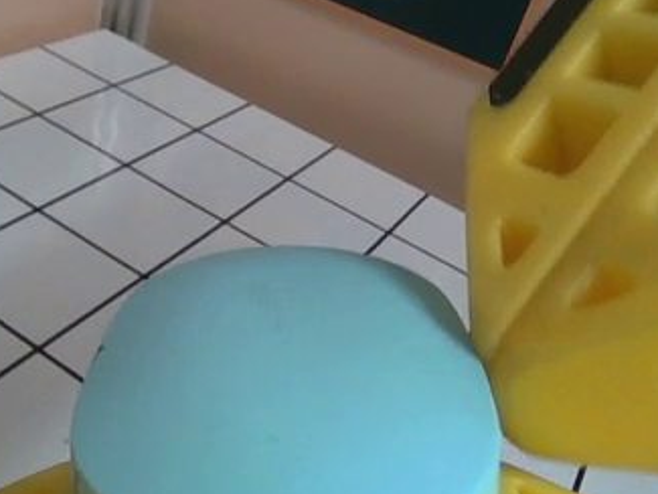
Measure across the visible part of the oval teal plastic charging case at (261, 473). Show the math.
Actual size: about 3.5 cm
Opposite edges: (75, 473), (497, 473)
Size in the image = 497 - 75 = 422 px
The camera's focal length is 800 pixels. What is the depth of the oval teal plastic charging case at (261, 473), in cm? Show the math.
Depth = focal length * actual size / size in the image = 800 * 3.5 / 422 = 6.6 cm
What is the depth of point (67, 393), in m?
0.45
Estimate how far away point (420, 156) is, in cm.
80.0
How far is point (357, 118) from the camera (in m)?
0.82
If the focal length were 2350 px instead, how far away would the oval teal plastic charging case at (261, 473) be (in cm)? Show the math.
Depth = focal length * actual size / size in the image = 2350 * 3.5 / 422 = 19.5 cm
